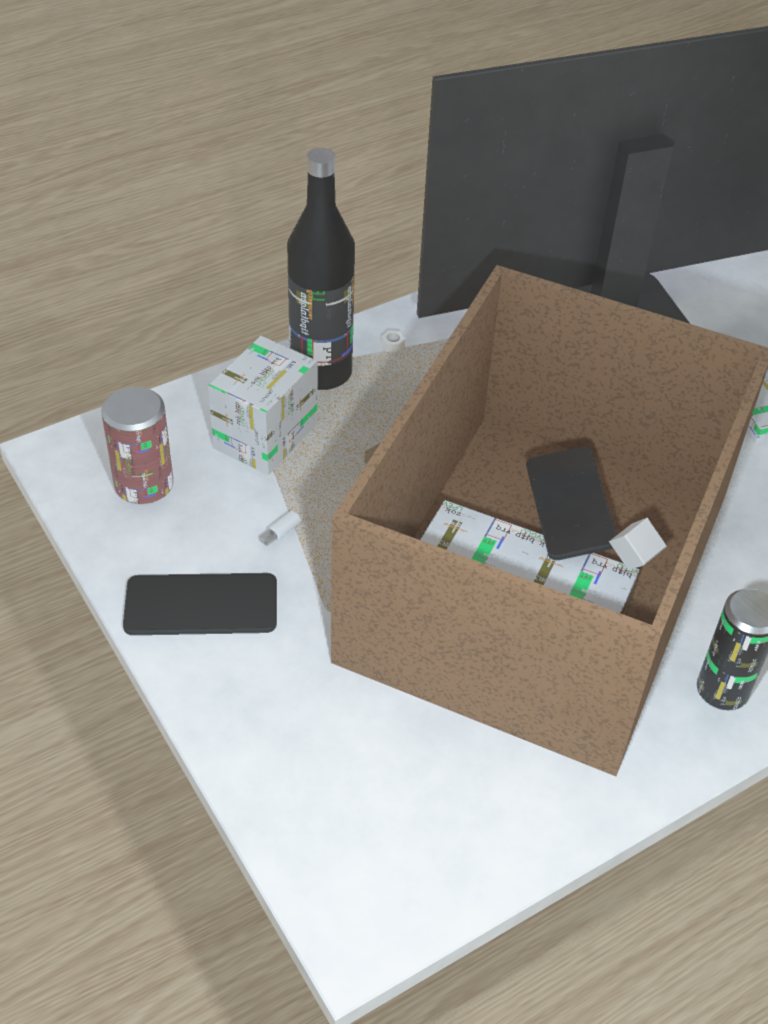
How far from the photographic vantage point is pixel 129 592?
1.381m

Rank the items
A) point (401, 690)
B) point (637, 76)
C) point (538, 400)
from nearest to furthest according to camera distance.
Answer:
point (401, 690) < point (637, 76) < point (538, 400)

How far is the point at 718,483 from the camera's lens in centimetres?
122.0

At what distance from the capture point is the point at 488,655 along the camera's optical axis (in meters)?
1.218

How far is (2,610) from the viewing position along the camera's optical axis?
2.146 m

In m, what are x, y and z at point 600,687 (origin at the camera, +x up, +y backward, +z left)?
(-0.155, -1.180, -0.191)

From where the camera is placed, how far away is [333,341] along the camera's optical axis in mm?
1552

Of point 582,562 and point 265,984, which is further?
point 265,984

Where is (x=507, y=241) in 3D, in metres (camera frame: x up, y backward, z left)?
(0.310, -1.536, -0.142)

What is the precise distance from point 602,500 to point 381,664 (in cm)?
28.4

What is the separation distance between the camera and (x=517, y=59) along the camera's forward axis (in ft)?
10.962

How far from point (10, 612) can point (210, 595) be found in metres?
0.872

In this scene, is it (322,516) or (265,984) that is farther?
(265,984)

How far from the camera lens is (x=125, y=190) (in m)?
2.916

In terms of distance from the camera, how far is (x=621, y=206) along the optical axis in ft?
4.979

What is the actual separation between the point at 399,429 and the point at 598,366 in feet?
0.991

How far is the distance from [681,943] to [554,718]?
734mm
